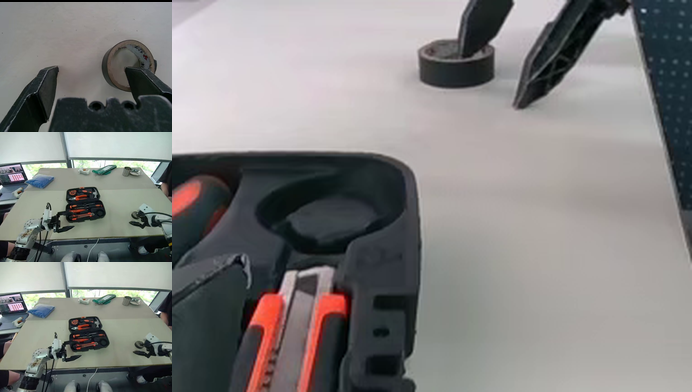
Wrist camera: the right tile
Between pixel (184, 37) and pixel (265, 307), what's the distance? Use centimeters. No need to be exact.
44 cm.

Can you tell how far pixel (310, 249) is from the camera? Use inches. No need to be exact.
10 in.

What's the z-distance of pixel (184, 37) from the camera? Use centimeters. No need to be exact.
59 cm.

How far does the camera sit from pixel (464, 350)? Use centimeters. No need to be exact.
23 cm.

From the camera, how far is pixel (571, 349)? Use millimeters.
230 mm.

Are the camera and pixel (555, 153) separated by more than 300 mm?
Yes.

